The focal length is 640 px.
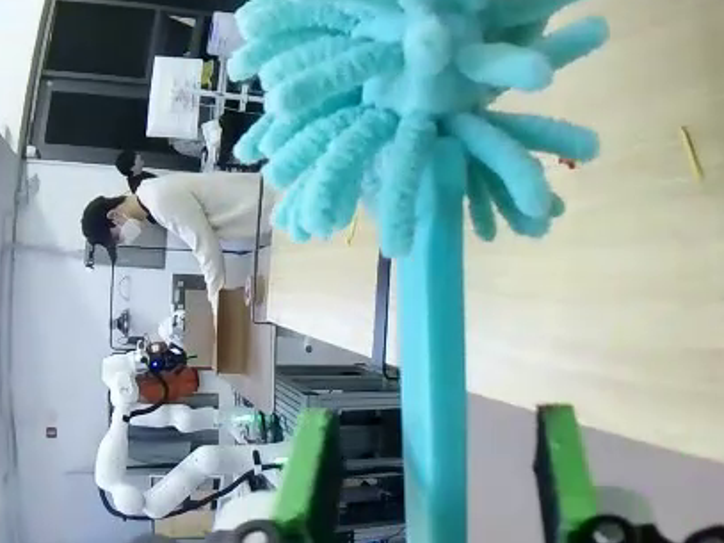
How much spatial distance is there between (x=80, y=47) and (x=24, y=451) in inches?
146.04

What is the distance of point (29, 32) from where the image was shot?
4.600m

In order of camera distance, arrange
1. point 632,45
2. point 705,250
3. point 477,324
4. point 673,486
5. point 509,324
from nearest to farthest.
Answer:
point 705,250, point 632,45, point 509,324, point 477,324, point 673,486

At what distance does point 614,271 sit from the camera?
0.810 feet

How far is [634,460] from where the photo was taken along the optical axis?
2.125 feet

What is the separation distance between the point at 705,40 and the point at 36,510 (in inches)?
263.20

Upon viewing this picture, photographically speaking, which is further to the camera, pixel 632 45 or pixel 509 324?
pixel 509 324

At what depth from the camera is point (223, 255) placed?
2.368 meters

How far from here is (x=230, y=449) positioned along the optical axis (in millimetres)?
2337

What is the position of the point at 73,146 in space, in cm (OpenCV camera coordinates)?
(-256.6, -108.7, 525.8)

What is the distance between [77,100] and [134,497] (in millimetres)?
4136

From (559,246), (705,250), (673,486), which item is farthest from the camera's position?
(673,486)

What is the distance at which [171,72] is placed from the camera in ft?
16.587

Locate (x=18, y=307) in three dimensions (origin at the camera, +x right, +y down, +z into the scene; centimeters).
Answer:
(-314.3, 31.9, 531.6)

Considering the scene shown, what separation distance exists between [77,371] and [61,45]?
2.900 m

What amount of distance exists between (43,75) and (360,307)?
5556 mm

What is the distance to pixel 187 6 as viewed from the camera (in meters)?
5.149

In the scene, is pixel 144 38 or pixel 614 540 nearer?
pixel 614 540

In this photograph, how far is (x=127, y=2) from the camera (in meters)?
4.962

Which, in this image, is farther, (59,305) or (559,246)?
(59,305)

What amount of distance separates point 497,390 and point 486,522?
27.23 inches

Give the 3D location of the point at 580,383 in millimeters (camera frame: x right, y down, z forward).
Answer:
(93, 48, 262)

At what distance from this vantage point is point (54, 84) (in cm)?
505.1
